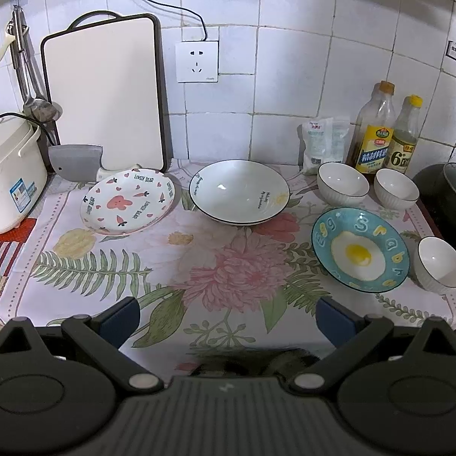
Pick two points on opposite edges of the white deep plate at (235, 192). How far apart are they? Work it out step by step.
Actual size: about 20.4 cm
Edge pixels: (189, 192), (289, 192)
Apparent size = 289 - 189 = 100 px
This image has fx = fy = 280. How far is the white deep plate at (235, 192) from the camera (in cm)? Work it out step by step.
Depth = focal length * actual size / apparent size = 280 * 20.4 / 100 = 57.1 cm
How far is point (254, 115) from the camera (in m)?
0.60
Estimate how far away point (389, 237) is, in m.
0.49
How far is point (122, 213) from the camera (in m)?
0.55
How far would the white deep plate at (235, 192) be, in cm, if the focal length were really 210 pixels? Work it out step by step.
Depth = focal length * actual size / apparent size = 210 * 20.4 / 100 = 42.8 cm
